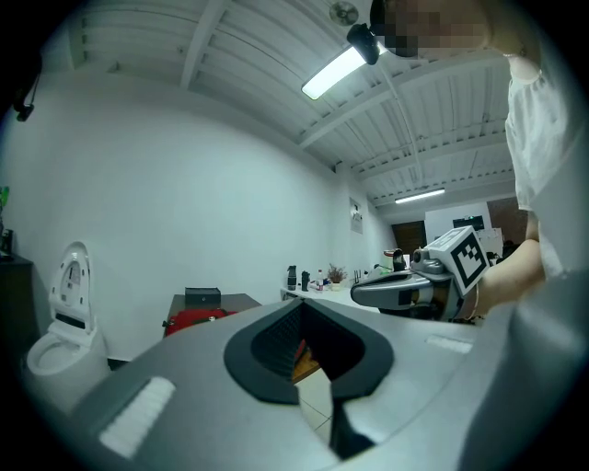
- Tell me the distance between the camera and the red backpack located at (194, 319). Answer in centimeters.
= 35
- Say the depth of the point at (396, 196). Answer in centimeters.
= 352
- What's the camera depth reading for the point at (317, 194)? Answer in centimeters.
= 204
